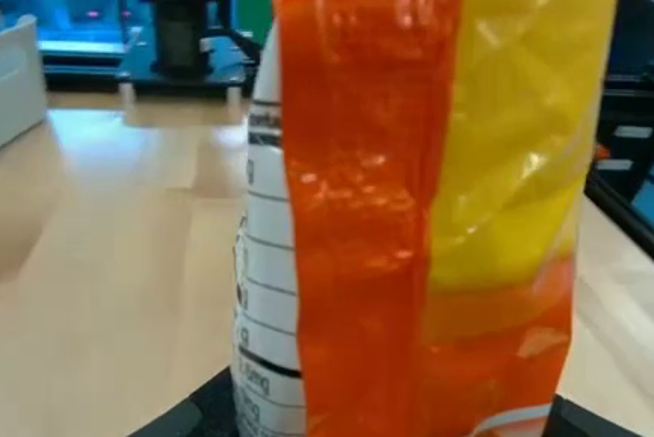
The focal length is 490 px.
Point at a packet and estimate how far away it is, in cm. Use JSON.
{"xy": [407, 236], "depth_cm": 5.5}
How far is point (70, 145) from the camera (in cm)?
41.7
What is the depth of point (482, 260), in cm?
5.6
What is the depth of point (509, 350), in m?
0.060
